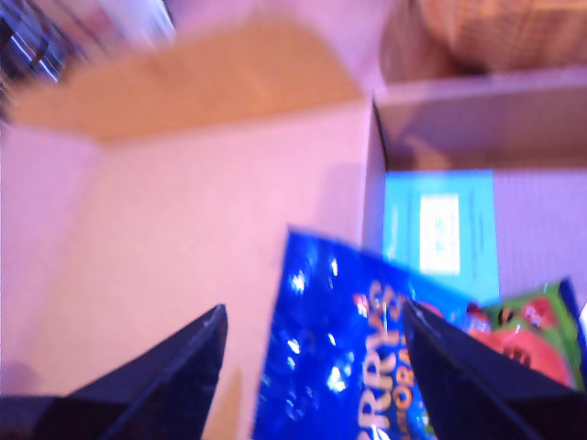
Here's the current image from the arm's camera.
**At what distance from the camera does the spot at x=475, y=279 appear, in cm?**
It's roughly 24.0cm from the lens.

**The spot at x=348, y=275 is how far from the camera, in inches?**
It's 7.5in away.

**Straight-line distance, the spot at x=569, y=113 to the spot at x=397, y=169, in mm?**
roughly 102mm

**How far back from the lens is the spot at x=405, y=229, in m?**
About 0.264m.

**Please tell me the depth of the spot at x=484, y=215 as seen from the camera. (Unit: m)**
The camera is 0.254m from the spot at x=484, y=215.

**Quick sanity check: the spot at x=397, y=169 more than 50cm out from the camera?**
nope

